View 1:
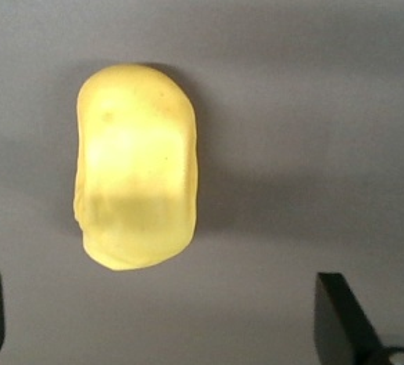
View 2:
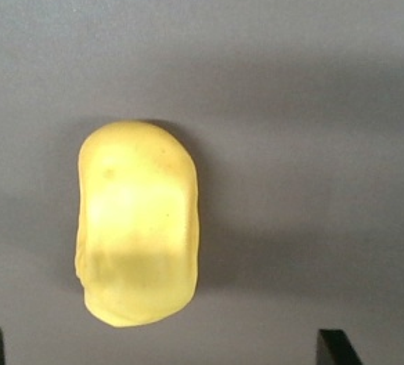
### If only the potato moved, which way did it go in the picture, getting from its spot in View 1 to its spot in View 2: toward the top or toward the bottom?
Toward the bottom.

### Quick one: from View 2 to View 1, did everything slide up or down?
Up.

